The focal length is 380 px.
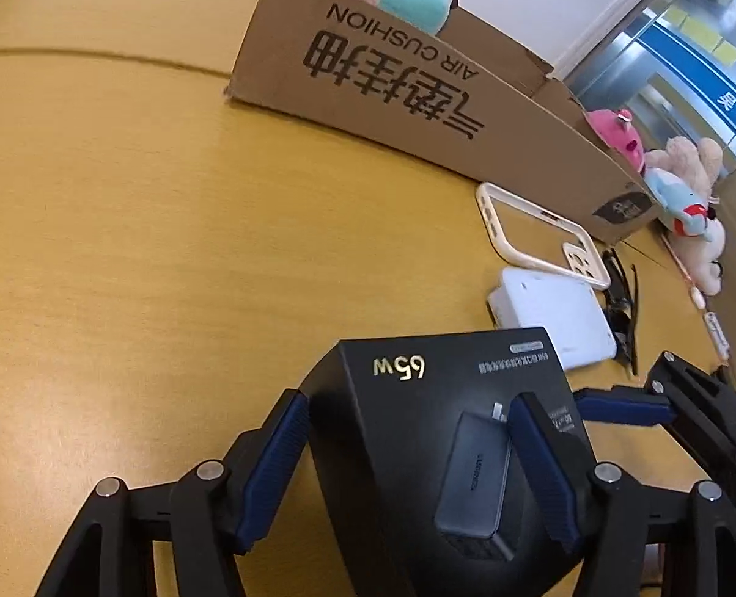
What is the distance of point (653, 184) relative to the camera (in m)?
0.55

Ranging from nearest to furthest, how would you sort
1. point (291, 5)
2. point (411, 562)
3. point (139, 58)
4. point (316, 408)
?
point (411, 562) → point (316, 408) → point (291, 5) → point (139, 58)

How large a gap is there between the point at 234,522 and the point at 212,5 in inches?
16.12

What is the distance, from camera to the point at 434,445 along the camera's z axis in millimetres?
100

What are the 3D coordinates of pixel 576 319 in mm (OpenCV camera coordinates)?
(128, 13, 206)

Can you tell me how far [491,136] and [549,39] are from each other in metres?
1.02

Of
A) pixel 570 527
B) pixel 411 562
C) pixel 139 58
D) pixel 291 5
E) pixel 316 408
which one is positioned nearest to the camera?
pixel 570 527

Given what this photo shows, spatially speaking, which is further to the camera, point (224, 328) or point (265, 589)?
point (224, 328)

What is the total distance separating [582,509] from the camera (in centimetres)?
6.1

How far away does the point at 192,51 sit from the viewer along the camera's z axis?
0.687 ft

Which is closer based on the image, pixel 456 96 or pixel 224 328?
pixel 224 328

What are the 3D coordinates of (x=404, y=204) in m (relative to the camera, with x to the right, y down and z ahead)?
(0.022, -0.057, 0.223)

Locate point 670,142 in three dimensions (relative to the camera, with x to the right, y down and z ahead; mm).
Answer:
(617, -329, 539)

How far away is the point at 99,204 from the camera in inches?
5.12

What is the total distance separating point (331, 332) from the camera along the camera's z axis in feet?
0.51

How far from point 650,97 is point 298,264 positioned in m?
1.16

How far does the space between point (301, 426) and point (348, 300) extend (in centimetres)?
7.2

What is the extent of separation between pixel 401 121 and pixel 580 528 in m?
0.23

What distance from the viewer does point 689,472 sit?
0.772ft

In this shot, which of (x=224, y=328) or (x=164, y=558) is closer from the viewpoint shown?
(x=164, y=558)

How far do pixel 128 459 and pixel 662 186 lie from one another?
82.5cm

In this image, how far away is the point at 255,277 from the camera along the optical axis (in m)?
0.15

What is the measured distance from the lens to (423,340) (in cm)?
11.6
